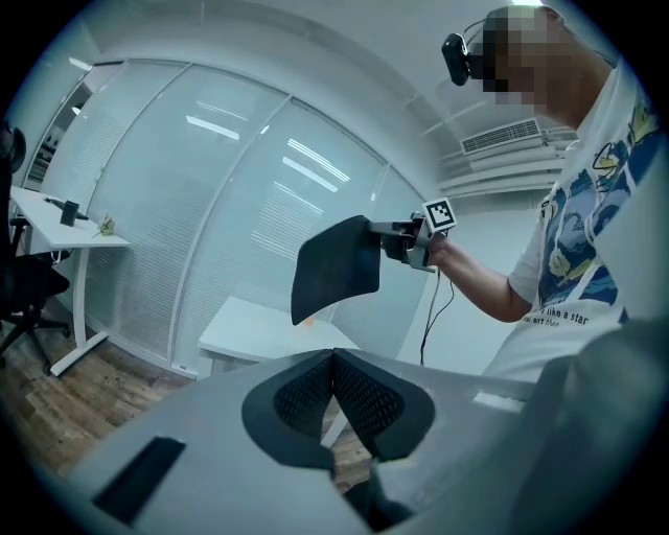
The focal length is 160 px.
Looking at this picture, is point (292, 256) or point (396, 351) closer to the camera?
point (292, 256)

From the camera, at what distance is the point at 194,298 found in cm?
85.4

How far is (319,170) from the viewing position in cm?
116.7

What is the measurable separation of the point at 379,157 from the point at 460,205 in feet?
5.258

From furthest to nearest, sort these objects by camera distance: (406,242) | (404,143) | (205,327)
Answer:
(404,143) → (205,327) → (406,242)

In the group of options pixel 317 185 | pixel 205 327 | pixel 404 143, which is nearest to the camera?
pixel 205 327

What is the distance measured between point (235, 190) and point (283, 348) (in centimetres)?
103.6

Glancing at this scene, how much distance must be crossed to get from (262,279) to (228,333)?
56.2 cm

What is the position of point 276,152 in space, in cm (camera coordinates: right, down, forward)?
(-44.5, -88.5, 100.2)

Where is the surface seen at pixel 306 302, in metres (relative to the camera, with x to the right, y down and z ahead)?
(-0.062, 0.076, 0.340)

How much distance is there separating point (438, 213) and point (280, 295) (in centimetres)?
107.9

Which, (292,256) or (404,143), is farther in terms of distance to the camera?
(404,143)

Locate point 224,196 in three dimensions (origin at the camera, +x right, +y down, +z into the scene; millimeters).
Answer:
(-748, -481, 886)

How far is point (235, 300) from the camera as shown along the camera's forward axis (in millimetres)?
919

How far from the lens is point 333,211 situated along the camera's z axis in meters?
1.251

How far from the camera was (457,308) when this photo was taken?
5.095 ft

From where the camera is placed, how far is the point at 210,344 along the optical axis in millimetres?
413

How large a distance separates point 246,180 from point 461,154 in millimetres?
2840

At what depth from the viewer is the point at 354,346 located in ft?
3.141

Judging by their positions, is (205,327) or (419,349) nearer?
(205,327)

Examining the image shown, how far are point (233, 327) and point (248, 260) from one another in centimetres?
53.6

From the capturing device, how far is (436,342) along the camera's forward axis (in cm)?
158.8

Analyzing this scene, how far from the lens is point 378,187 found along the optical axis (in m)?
1.429
